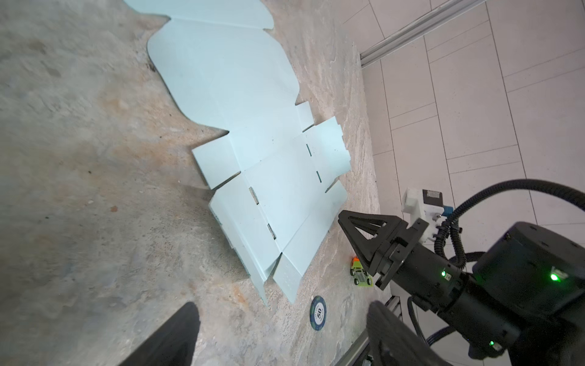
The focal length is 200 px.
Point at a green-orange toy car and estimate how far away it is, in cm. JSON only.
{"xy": [362, 278], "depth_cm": 38.5}
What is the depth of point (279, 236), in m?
0.25
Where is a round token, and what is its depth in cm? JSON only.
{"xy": [317, 313], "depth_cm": 28.6}
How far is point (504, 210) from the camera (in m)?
0.48
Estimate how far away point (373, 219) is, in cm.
28.9
